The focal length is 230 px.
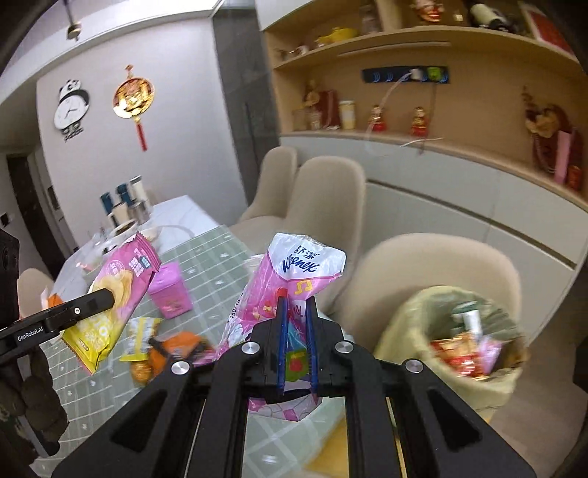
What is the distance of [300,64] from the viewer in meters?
1.029

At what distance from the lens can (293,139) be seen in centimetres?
125.7

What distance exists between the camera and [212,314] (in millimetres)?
425

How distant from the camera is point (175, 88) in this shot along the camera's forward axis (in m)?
1.438

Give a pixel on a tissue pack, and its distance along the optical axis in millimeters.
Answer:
[294, 272], 129 millimeters

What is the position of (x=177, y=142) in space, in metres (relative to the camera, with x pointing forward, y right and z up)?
(1.693, -1.058, 0.939)

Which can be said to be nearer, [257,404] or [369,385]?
[369,385]

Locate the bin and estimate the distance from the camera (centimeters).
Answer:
(456,331), 28.0 centimeters

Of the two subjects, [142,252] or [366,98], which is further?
[366,98]

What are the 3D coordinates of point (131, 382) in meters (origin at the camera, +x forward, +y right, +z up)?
(0.286, -0.310, -0.254)

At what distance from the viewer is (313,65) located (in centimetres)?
107.9

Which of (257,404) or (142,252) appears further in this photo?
(142,252)

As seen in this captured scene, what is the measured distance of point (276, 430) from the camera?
0.230 meters

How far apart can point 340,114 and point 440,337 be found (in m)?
1.246

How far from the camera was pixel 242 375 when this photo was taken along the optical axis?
0.219 feet

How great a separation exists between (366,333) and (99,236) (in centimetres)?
124.2

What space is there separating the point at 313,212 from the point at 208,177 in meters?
1.456

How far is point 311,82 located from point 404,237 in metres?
1.361

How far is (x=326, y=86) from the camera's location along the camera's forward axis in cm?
116.7
